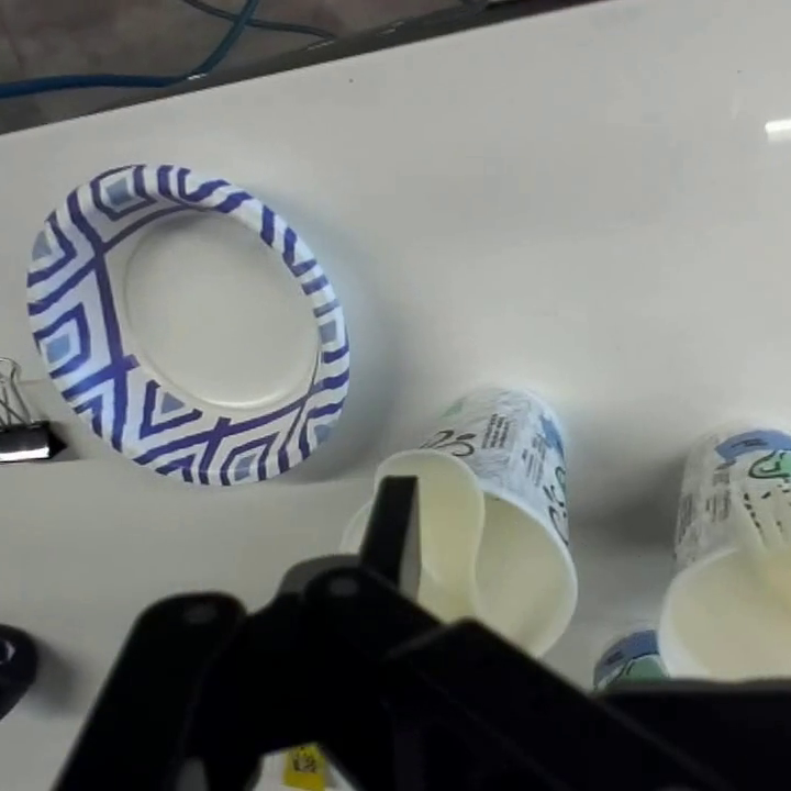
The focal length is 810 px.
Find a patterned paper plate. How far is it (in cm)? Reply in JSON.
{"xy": [216, 443], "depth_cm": 39.2}
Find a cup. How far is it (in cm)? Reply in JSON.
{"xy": [730, 638], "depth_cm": 30.4}
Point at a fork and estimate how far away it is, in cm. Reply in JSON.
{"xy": [778, 525], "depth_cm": 26.7}
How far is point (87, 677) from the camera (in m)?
0.516
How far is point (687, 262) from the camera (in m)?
0.345
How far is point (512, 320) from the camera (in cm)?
36.8
